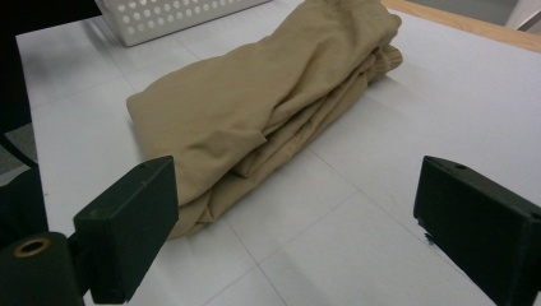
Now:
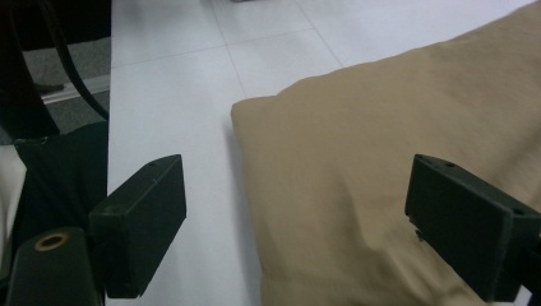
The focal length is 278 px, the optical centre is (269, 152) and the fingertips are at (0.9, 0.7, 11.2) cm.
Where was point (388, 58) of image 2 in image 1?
[231, 51]
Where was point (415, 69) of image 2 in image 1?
[250, 52]
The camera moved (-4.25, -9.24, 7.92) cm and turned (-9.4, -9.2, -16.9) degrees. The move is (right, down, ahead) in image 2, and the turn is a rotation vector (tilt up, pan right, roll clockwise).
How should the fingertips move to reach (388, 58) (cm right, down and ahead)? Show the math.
Match in image 1: (231, 51)
Lens distortion: small
Corrected for the turn = (231, 51) rotated by (9.4, 9.2, 16.9) degrees = (315, -4)
Shift in x = 315 - 388 = -73 px
Pixels from centre = 315 - 269 = 46 px
Depth = (focal length × move right - pixels from centre × move ahead) / shift = (278 × (-4.25) - 46 × 7.92) / (-73) = (-1181.5 - 364.32) / (-73) = -1545.82 / (-73) = 21.2 cm
Right of the camera = (x - centre x) × depth / focal length = (388 - 269) × 21.2 / 278 = 9.1 cm
Down from the camera = (y - centre y) × depth / focal length = (58 - 152) × 21.2 / 278 = -7.2 cm
From the fingertips = (right, down, depth) - fingertips = (9.1, -7.2, 21.2) - (0.9, 0.7, 11.2) = (8.2, -7.9, 10.0) cm
Would closing now pinch that exact spot? no
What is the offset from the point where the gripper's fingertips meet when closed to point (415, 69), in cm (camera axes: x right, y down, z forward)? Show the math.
Match in image 1: (250, 52)
Lens distortion: small
Corrected for the turn = (250, 52) rotated by (9.4, 9.2, 16.9) degrees = (334, 1)
Shift in x = 334 - 415 = -81 px
Pixels from centre = 334 - 269 = 65 px
Depth = (focal length × move right - pixels from centre × move ahead) / shift = (278 × (-4.25) - 65 × 7.92) / (-81) = (-1181.5 - 514.8) / (-81) = -1696.3 / (-81) = 20.9 cm
Right of the camera = (x - centre x) × depth / focal length = (415 - 269) × 20.9 / 278 = 11.0 cm
Down from the camera = (y - centre y) × depth / focal length = (69 - 152) × 20.9 / 278 = -6.2 cm
From the fingertips = (right, down, depth) - fingertips = (11.0, -6.2, 20.9) - (0.9, 0.7, 11.2) = (10.1, -6.9, 9.7) cm
Would closing now pinch that exact spot? no
